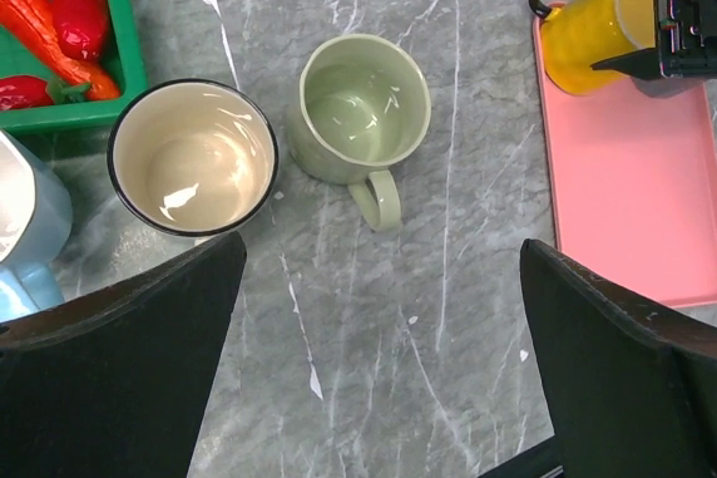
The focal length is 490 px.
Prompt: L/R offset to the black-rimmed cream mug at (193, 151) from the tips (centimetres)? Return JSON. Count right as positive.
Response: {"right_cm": -14.2}

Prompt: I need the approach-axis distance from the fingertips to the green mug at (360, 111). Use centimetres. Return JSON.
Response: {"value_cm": 22.3}

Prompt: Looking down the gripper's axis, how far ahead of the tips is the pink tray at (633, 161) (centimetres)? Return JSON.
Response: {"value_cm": 26.1}

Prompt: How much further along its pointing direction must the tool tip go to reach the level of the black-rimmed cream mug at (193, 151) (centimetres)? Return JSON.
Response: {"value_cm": 15.7}

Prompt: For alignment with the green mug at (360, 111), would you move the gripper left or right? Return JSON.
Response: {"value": "left"}

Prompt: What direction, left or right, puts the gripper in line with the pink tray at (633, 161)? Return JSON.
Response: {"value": "right"}

